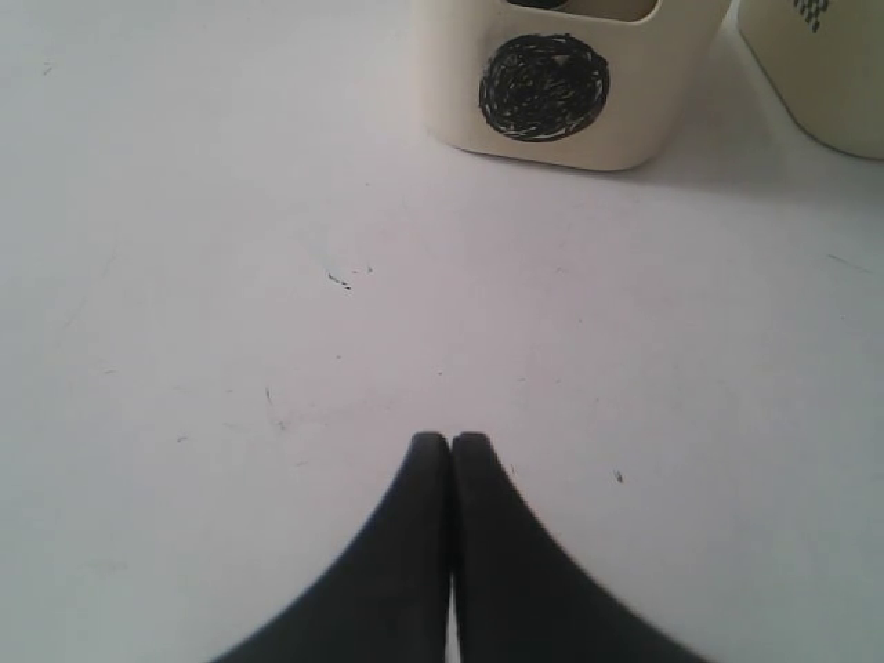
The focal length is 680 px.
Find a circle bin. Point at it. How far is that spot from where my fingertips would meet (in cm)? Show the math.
Where the fingertips would meet: at (448, 482), depth ≈ 12.0 cm
Circle bin: at (553, 97), depth ≈ 27.4 cm
Forward = object depth − fingertip depth = 27.4 − 12.0 = 15.4 cm
Right of the fingertips ≈ 4.4 cm
Down from the fingertips ≈ -11.4 cm
Straight-line distance = √(forward² + right² + down²) = √(15.4² + 4.4² + (-11.4)²) = 19.7 cm
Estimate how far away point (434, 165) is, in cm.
31.6
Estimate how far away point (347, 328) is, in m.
0.252
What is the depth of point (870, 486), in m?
0.222
